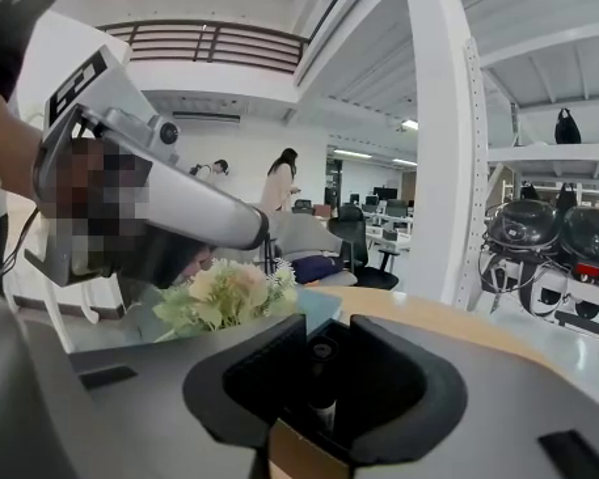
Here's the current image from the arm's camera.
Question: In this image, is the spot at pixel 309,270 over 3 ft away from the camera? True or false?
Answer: True

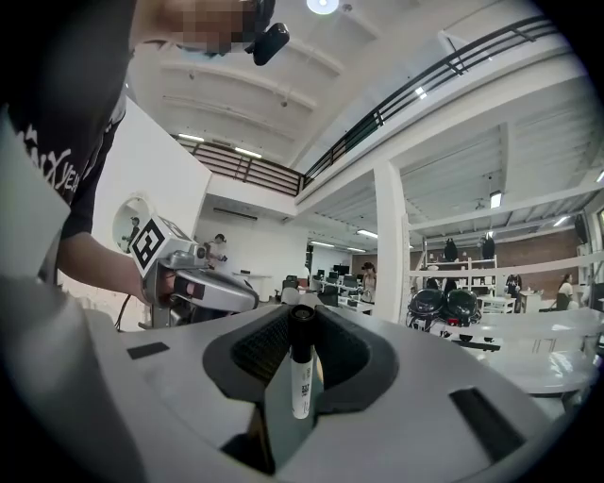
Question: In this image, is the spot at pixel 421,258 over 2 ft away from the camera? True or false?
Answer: True

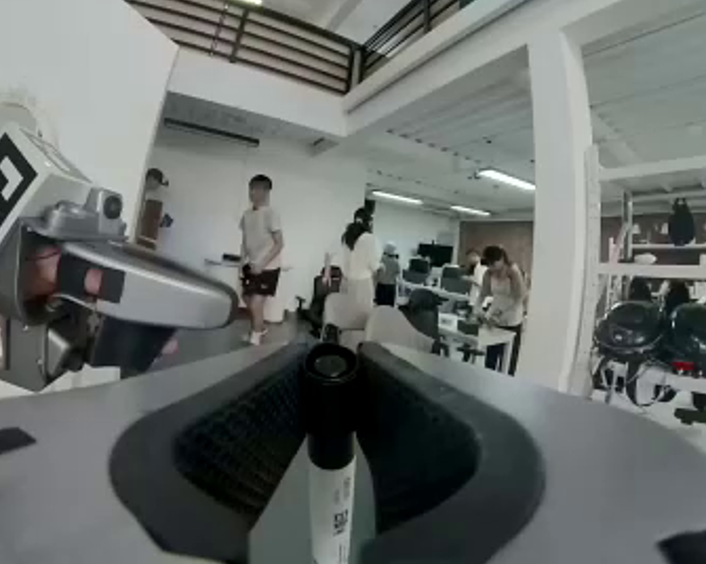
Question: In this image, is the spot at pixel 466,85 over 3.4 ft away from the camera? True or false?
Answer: True

